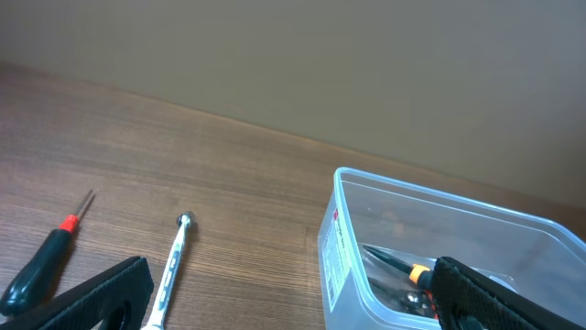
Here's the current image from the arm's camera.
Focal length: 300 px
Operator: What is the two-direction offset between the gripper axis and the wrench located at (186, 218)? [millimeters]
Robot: 114 left, 115 down
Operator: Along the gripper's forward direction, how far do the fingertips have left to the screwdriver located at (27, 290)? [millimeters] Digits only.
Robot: 81
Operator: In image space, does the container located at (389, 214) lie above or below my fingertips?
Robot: above
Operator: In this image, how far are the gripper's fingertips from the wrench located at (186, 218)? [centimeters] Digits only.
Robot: 24.6
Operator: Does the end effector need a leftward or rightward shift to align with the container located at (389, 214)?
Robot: right
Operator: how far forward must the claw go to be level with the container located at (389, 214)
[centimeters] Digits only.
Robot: 23.2
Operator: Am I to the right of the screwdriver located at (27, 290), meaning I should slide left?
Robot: yep
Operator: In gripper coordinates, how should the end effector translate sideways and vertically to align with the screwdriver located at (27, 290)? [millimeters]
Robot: 193 left, 103 down
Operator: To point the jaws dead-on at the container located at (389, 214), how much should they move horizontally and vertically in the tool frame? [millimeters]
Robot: 118 right, 142 down
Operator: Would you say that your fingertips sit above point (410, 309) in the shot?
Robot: yep
